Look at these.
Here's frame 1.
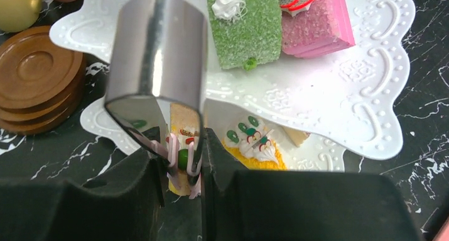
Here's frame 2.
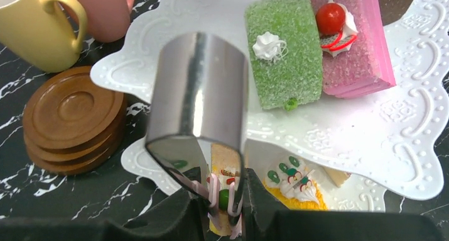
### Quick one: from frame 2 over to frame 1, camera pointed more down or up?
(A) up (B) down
(B) down

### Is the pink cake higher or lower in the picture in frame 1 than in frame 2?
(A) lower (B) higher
(B) higher

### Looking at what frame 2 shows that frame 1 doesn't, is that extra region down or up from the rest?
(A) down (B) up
(B) up

